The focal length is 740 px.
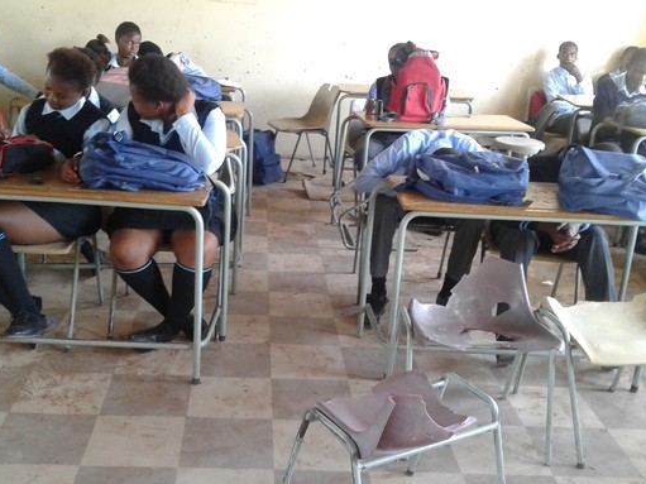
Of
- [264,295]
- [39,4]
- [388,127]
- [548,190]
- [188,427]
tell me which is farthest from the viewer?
[39,4]

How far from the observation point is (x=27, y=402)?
2428 mm

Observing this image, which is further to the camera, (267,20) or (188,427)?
(267,20)

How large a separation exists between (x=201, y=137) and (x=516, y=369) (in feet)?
4.59

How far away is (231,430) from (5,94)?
482 cm

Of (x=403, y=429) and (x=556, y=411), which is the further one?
(x=556, y=411)

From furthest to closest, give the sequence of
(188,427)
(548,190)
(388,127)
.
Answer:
1. (388,127)
2. (548,190)
3. (188,427)

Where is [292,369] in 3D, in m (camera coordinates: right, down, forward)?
(-0.12, 0.48, 2.78)

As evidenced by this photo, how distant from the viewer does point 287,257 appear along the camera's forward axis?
4000mm

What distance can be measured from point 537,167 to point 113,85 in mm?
2243

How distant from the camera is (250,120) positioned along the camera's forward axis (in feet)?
14.2

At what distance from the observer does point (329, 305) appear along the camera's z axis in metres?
3.41

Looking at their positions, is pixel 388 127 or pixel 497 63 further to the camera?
pixel 497 63

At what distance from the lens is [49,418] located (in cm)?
234

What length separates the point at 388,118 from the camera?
4322mm

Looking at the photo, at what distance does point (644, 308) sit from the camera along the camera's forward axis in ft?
8.01

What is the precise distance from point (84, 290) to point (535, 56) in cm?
470

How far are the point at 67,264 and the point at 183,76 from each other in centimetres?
122

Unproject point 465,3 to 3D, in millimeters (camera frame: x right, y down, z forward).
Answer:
(1215, -2036, 6317)

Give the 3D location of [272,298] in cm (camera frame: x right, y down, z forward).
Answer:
(-24, 27, 343)

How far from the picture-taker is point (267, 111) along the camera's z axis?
6.42 metres

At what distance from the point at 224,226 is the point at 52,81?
85 centimetres

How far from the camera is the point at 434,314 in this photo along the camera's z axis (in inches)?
95.6
